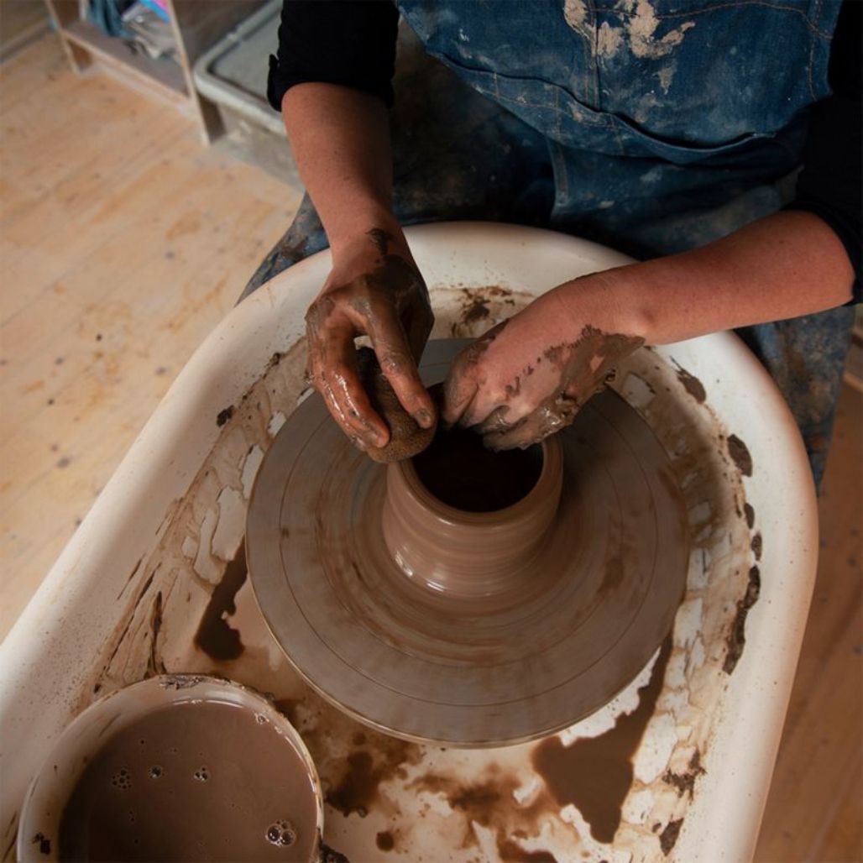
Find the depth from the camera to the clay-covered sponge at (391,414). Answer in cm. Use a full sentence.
The estimated depth of the clay-covered sponge at (391,414) from the camera is 85 cm.
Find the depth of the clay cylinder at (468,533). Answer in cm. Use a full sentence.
The estimated depth of the clay cylinder at (468,533) from the camera is 86 cm.
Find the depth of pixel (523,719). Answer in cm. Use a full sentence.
The estimated depth of pixel (523,719) from the camera is 89 cm.
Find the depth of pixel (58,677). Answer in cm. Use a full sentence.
The estimated depth of pixel (58,677) from the camera is 91 cm.
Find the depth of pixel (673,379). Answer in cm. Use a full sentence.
The estimated depth of pixel (673,379) from the camera is 108 cm.
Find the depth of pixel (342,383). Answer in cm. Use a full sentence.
The estimated depth of pixel (342,383) from the camera is 85 cm.
